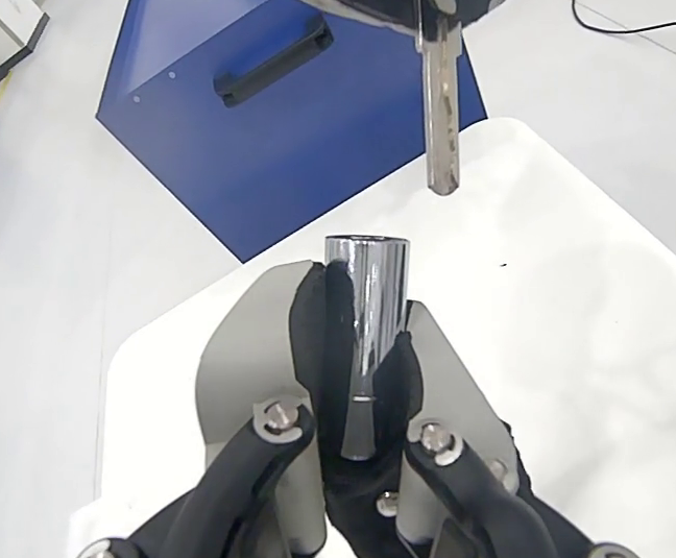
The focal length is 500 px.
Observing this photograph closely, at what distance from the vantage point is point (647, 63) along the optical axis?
139.2cm

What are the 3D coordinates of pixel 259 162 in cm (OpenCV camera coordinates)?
(-9.9, -14.8, 64.8)

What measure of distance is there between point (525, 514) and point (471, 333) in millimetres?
376

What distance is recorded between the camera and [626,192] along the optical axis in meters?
1.177

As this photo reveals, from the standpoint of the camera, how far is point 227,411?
0.288ft

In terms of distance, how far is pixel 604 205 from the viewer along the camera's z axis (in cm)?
44.7

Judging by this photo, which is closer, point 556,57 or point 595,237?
point 595,237

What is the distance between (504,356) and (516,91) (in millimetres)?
1430

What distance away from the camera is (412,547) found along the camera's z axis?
0.290ft

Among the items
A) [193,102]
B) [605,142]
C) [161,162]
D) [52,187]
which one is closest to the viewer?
[193,102]

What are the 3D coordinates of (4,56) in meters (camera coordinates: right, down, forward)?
(-3.525, -2.352, 5.418)

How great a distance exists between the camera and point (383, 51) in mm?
584

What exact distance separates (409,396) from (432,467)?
2.1 cm

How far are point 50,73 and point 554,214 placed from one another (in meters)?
5.326

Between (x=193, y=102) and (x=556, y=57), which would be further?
(x=556, y=57)

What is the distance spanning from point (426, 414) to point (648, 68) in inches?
65.60

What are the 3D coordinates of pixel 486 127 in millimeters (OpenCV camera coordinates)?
(175, -178, 588)

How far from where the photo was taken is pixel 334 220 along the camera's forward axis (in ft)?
2.036

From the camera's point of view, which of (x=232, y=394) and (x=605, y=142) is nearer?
(x=232, y=394)

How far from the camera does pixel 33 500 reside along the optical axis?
1.493 metres

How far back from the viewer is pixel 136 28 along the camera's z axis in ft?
2.604

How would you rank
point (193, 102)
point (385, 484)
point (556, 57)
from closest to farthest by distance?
point (385, 484) < point (193, 102) < point (556, 57)

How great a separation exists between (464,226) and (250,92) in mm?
276
